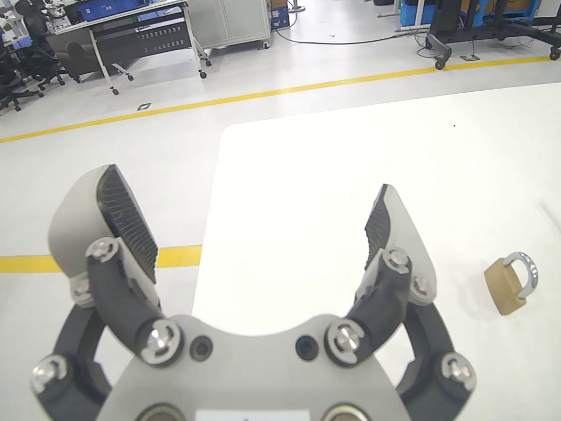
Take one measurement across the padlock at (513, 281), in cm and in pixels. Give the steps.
Physical span ~ 4.3 cm
Endpoints: (502, 258), (525, 304)
Span in pixels = sqrt((525 - 502)**2 + (304 - 258)**2) = 51 px
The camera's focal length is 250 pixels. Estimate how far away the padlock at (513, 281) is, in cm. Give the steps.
Depth = focal length * physical span / span in pixels = 250 * 4.3 / 51 = 21.1 cm
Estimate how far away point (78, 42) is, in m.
2.860
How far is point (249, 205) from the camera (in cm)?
36.4
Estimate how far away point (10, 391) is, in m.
0.807
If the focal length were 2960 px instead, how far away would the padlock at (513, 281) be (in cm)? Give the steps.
Depth = focal length * physical span / span in pixels = 2960 * 4.3 / 51 = 249.6 cm
